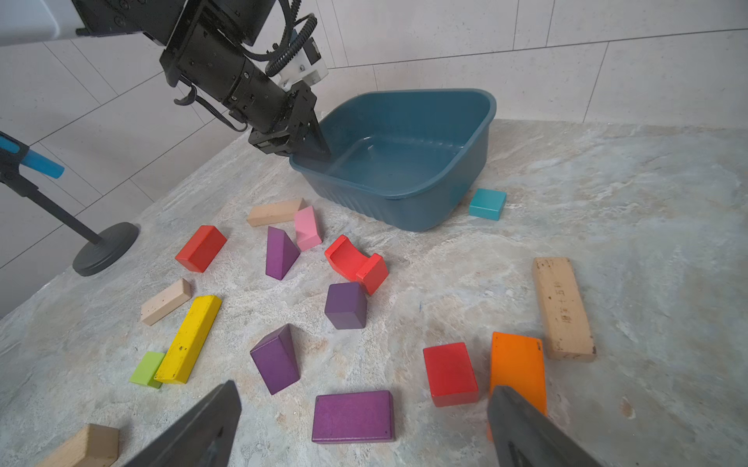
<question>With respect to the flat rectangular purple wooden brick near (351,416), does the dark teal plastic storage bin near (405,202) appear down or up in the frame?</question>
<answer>up</answer>
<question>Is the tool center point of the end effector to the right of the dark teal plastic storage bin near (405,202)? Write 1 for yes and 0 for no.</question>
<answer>0</answer>
